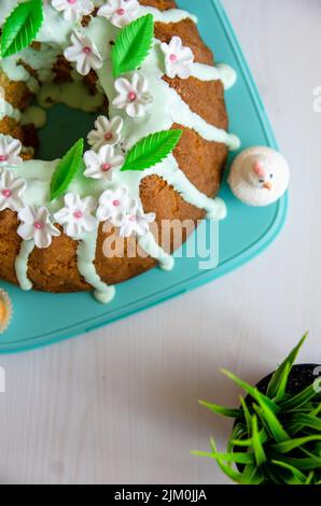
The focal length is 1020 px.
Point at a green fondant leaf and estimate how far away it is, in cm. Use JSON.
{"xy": [67, 169], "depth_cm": 66.0}
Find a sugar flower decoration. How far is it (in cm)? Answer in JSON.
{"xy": [133, 95], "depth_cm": 66.4}
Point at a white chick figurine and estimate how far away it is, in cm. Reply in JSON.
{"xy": [259, 177], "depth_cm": 70.8}
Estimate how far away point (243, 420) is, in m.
0.708
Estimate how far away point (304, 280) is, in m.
0.772
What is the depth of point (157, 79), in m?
0.673
